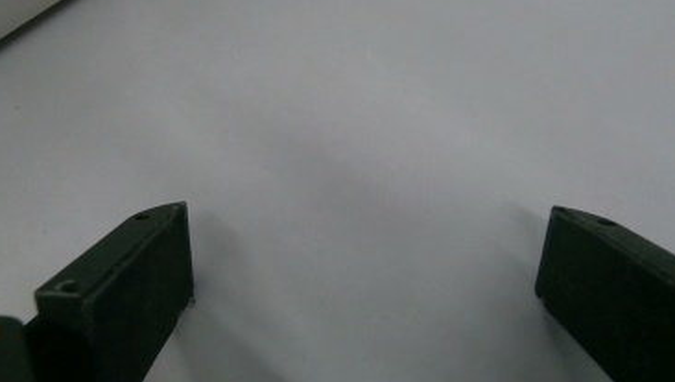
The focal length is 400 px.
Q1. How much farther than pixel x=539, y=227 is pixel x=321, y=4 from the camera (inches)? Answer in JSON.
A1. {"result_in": 1.5}

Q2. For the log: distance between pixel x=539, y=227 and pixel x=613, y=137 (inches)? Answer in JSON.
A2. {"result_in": 1.6}

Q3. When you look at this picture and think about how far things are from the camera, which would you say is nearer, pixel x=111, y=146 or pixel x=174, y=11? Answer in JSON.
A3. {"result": "pixel x=111, y=146"}

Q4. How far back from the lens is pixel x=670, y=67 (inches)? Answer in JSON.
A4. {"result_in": 5.4}

